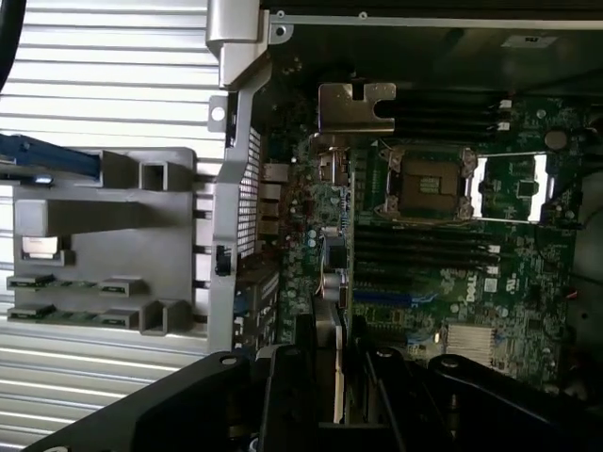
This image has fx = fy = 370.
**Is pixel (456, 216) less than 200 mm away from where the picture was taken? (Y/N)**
N

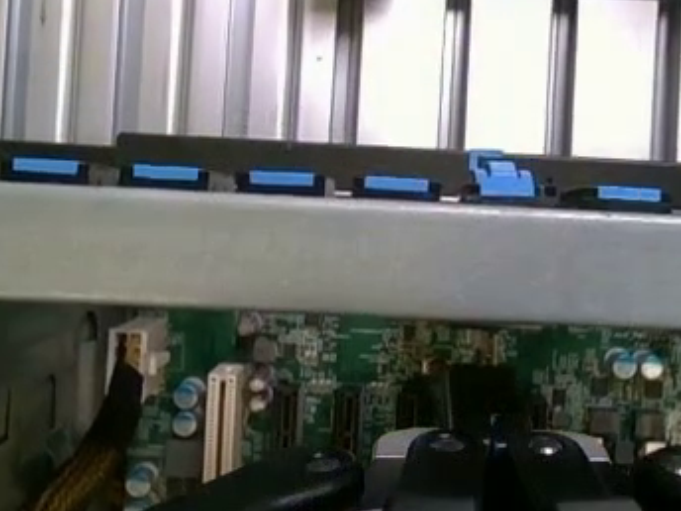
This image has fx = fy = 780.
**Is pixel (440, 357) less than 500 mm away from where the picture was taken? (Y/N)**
Y

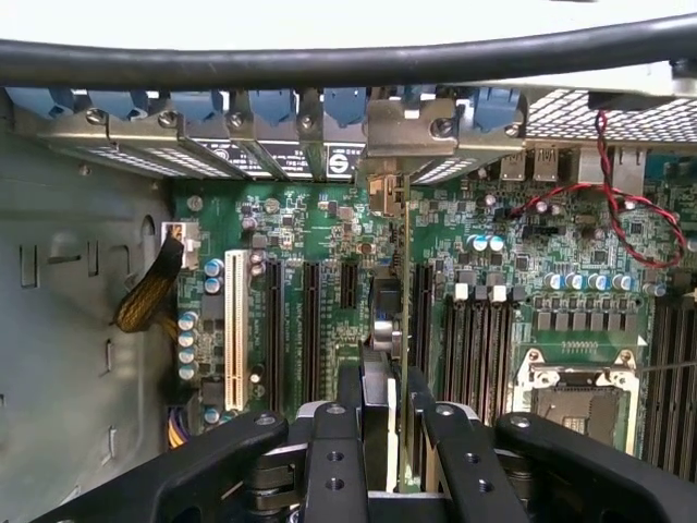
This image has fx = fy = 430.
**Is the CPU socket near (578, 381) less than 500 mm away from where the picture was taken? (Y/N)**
Y

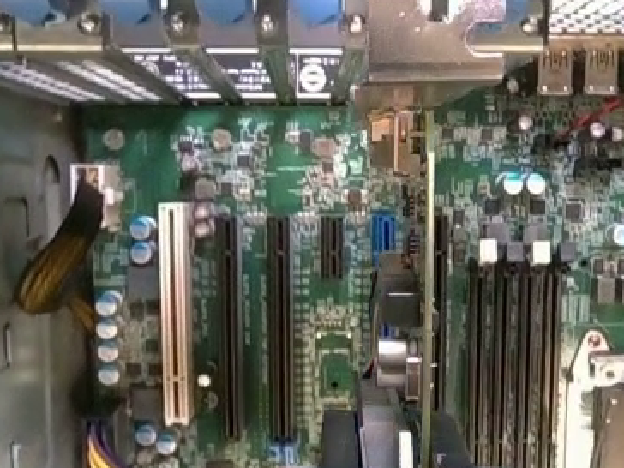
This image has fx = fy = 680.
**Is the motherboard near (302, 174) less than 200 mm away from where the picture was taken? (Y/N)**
N

